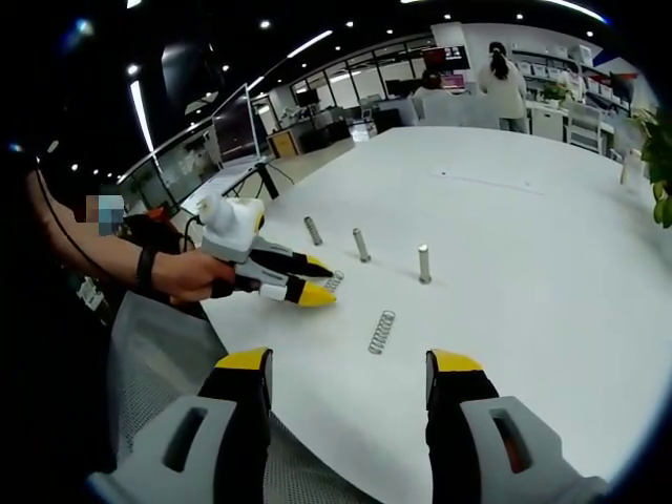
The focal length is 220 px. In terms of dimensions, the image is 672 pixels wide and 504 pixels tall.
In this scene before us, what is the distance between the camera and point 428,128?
91.7cm

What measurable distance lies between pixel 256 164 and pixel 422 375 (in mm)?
621

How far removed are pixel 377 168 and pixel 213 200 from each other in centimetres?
54.4

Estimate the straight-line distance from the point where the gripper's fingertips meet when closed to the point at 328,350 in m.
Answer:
0.138

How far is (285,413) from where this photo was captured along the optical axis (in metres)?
0.200

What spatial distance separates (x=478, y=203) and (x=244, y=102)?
25.64 inches

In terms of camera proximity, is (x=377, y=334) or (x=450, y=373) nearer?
(x=450, y=373)

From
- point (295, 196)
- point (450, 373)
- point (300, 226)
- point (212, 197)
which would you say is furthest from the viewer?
point (295, 196)

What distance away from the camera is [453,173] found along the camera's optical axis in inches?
19.20

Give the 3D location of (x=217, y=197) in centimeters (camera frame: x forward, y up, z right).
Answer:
(20.8, 6.4, -13.8)

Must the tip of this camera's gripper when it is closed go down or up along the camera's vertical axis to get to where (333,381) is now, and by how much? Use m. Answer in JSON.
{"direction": "down", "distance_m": 0.077}

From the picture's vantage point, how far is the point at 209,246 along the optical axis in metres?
0.228

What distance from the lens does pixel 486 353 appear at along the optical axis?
0.184 metres

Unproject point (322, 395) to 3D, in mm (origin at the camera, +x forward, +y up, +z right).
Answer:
(209, -152, -24)

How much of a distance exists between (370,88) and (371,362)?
244.85 inches

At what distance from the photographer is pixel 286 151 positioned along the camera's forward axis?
474.5 centimetres

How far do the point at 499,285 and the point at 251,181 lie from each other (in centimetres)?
450.5

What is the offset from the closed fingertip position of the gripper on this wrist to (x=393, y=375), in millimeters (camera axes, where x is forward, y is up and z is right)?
(80, -62, 46)

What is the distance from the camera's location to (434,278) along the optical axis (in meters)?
0.283

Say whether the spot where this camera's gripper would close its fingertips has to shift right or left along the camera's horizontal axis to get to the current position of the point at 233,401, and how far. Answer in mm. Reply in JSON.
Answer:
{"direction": "left", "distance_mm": 45}

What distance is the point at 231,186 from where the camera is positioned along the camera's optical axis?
52.9 centimetres

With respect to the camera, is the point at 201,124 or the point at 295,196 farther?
the point at 201,124

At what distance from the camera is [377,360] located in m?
0.224

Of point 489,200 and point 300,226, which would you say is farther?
point 300,226

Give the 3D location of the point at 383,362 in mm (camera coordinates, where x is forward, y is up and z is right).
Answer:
(219, -115, 42)

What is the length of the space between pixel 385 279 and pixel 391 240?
0.085m

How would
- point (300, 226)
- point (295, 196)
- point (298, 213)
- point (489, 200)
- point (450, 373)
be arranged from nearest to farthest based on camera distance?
point (450, 373)
point (489, 200)
point (300, 226)
point (298, 213)
point (295, 196)
